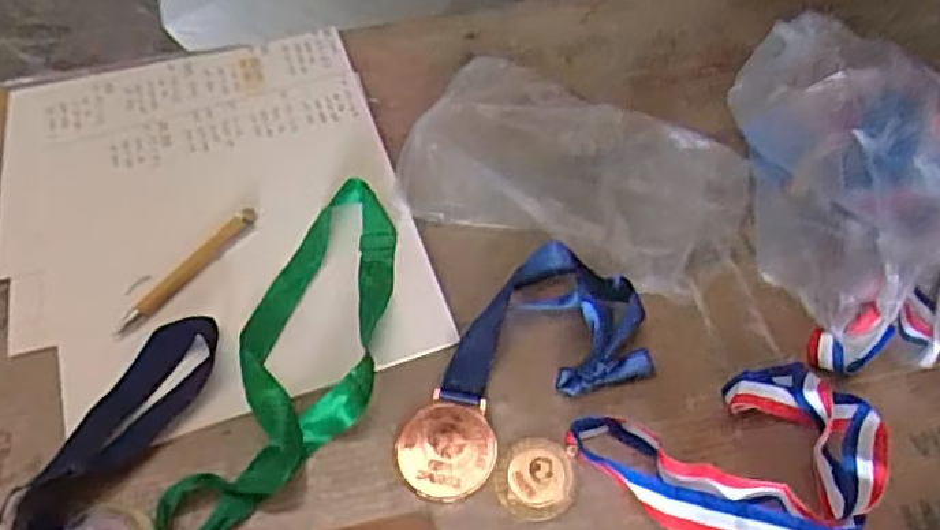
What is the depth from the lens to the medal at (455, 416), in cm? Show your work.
Edges: (394, 456), (639, 295)
True size parallel to the image plane: about 18.6 cm
Apparent size = sqrt((639 - 394)^2 + (456 - 295)^2) = 293 px
Focal length: about 830 px
Distance from the camera = focal length * true size / apparent size = 830 * 18.6 / 293 = 52.7 cm
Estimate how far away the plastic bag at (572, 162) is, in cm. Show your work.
Edges: (417, 121), (733, 241)
True size parallel to the image plane: about 25.2 cm
Apparent size = sqrt((733 - 417)^2 + (241 - 121)^2) = 338 px
Distance from the camera = focal length * true size / apparent size = 830 * 25.2 / 338 = 61.9 cm
